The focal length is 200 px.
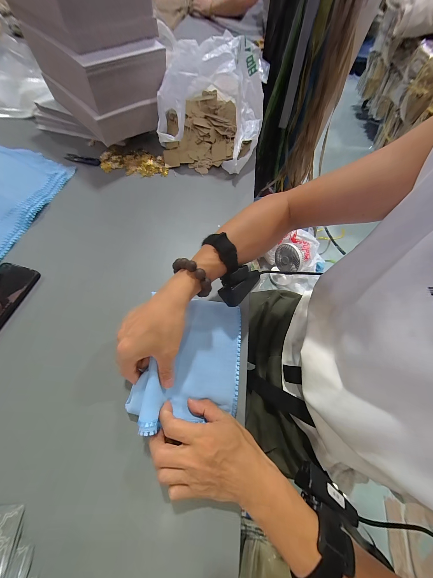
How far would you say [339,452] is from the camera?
316 mm

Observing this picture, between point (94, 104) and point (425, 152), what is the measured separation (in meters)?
0.592

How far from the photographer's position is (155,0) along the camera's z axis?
3.235 feet

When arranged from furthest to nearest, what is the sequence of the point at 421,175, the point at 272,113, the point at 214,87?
the point at 272,113, the point at 214,87, the point at 421,175

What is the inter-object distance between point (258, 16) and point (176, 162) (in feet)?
4.723

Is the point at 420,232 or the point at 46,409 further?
the point at 46,409

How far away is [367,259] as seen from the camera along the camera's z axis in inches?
10.80

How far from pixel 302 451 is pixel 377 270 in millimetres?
352

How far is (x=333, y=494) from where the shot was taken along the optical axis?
0.831 feet

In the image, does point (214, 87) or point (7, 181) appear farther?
point (214, 87)

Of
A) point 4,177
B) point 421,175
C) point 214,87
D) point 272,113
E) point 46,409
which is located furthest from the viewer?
point 272,113

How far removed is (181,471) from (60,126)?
33.61 inches

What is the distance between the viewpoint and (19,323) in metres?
0.363

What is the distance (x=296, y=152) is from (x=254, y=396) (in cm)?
122.6

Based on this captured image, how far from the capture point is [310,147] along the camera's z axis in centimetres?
111.3

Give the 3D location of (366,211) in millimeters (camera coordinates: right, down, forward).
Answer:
(185, -95, 251)

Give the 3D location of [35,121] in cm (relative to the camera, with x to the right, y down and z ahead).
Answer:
(-52.0, -48.0, 58.4)

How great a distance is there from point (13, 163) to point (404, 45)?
2675mm

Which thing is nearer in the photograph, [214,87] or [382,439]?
[382,439]

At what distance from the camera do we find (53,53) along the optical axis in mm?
438

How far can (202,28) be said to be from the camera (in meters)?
1.088

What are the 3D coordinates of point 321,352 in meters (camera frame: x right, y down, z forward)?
(0.179, 0.107, 0.346)

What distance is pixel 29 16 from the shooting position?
1.336 feet
